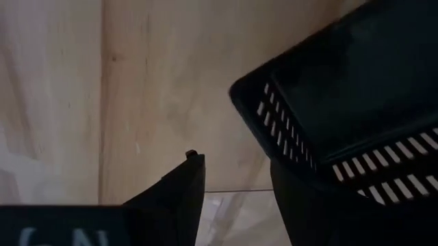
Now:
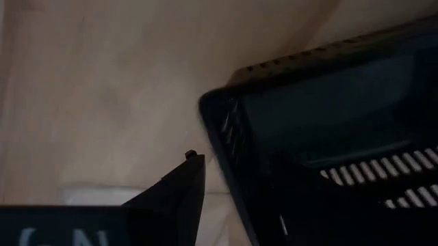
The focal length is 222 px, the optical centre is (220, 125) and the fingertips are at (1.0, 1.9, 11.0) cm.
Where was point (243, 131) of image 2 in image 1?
[285, 116]
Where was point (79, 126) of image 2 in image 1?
[157, 141]
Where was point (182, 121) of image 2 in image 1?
[236, 123]
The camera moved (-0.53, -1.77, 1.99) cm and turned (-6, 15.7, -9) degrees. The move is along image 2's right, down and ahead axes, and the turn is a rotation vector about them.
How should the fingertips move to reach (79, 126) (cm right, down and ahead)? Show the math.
Match in image 1: (157, 141)
Lens distortion: small
Without the rotation = (157, 141) rotated by (6, -15.7, 9) degrees = (84, 102)
Disparity in y = 102 - 126 = -24 px
Pixels from centre = 102 - 125 = -23 px
Depth = (focal length · move down - pixels from centre · move ahead) / disparity = (222 · (-1.77) - (-23) · 1.99) / (-24) = (-392.94 - (-45.77)) / (-24) = -347.17 / (-24) = 14.5 cm
Right of the camera ≈ -9.4 cm
Down from the camera ≈ 0.1 cm
From the fingertips = (right, down, depth) - fingertips = (-9.4, 0.1, 14.5) - (1.0, 1.9, 11.0) = (-10.4, -1.8, 3.5) cm
Between the fingers? no
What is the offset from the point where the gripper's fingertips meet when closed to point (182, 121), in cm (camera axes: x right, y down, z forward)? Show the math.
Match in image 1: (236, 123)
Lens distortion: small
Without the rotation = (236, 123) rotated by (6, -15.7, 9) degrees = (177, 97)
Disparity in y = 97 - 121 = -24 px
Pixels from centre = 97 - 125 = -28 px
Depth = (focal length · move down - pixels from centre · move ahead) / disparity = (222 · (-1.77) - (-28) · 1.99) / (-24) = (-392.94 - (-55.72)) / (-24) = -337.22 / (-24) = 14.1 cm
Right of the camera = (x - centre x) · depth / focal length = (182 - 220) · 14.1 / 222 = -2.4 cm
Down from the camera = (y - centre y) · depth / focal length = (121 - 125) · 14.1 / 222 = -0.3 cm
From the fingertips = (right, down, depth) - fingertips = (-2.4, -0.3, 14.1) - (1.0, 1.9, 11.0) = (-3.4, -2.2, 3.1) cm
Between the fingers? no
